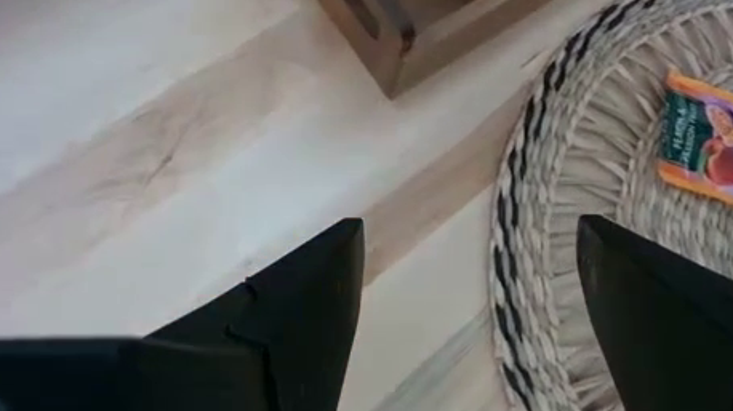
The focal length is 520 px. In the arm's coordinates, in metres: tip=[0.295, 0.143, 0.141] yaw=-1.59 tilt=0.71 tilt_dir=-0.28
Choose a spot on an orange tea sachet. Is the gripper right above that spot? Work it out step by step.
Orange tea sachet: at (720, 149)
Spot straight below the gripper: (384, 290)
Error right in the picture ≈ 0.177 m
Error up in the picture ≈ 0.075 m
Picture right, in the arm's axes = (cos(yaw), sin(yaw)) = (cos(-1.59), sin(-1.59)) = (-0.019, -1.000)
Picture up, in the arm's axes = (-sin(yaw), cos(yaw)) = (1.000, -0.019)
Move = error right * picture right + error up * picture up = 0.177 * (-0.019, -1.000) + 0.075 * (1.000, -0.019) = (0.072, -0.178) m
New position = tip + move = (0.295, 0.143) + (0.072, -0.178) = (0.367, -0.035) m
Distance to move = sqrt(0.072^2 + (-0.178)^2) = 0.192 m
Lined up (within 0.02 m)? 0.192 >= 0.02, so no
